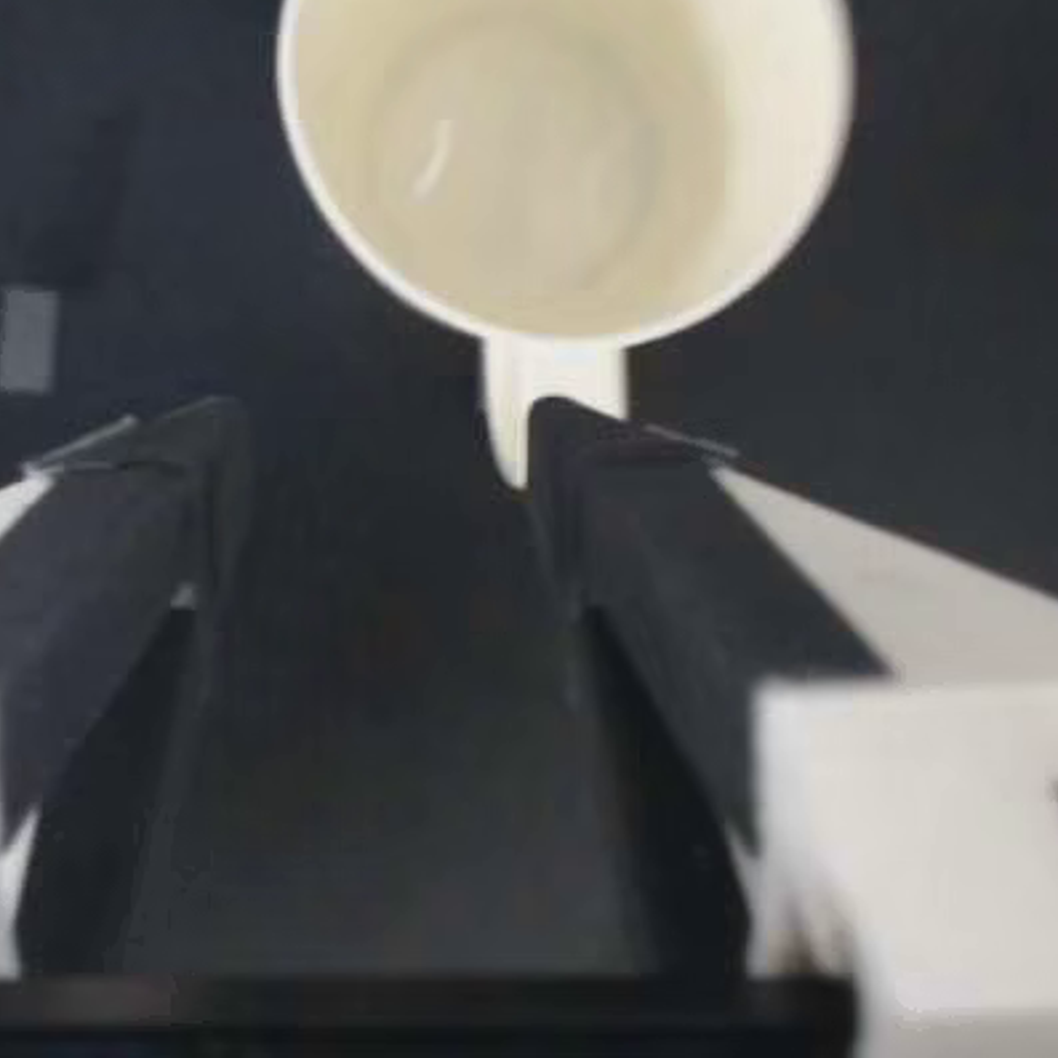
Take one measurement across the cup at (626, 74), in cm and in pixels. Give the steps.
Real size ≈ 8.3 cm
Edge pixels: (278, 25), (851, 106)
Size in pixels = √((851 - 278)² + (106 - 25)²) = 579 px
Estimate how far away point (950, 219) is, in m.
0.329
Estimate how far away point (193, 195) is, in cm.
32.4
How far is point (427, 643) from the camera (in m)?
0.324
